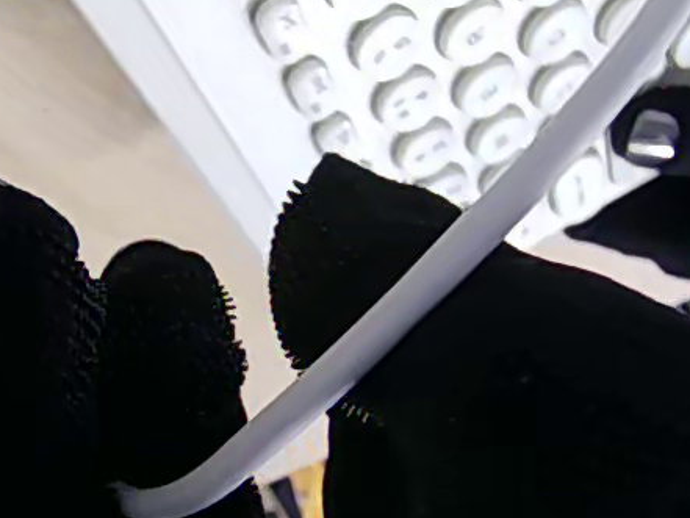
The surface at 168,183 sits 330mm from the camera.
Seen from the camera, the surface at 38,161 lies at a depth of 286mm.
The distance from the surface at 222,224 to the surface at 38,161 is 105mm.
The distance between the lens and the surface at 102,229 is 339mm.
